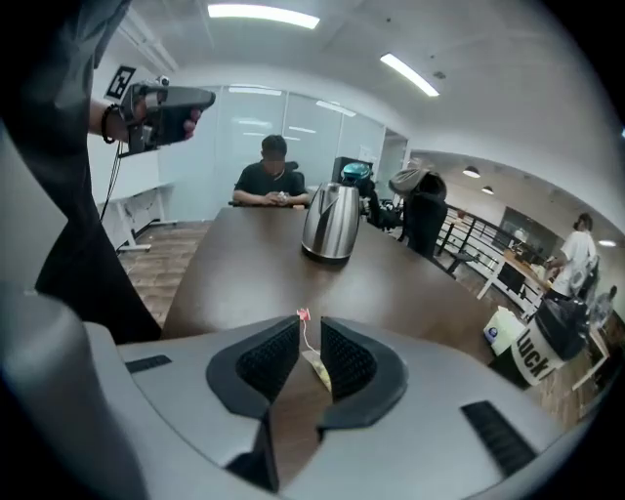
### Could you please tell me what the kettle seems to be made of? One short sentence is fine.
The kettle seems to be made of shiny metal, probably stainless steel.

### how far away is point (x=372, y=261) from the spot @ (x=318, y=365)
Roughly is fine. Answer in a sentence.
Going straight from the spot @ (x=318, y=365) to point (x=372, y=261) covers 35 cm.

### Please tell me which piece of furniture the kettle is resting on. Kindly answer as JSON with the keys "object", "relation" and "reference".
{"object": "kettle", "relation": "on", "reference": "table"}

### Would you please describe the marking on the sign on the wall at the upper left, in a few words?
A blocky black-and-white pattern

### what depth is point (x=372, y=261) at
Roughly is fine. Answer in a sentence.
The distance from the camera to point (x=372, y=261) comes out to 45 cm.

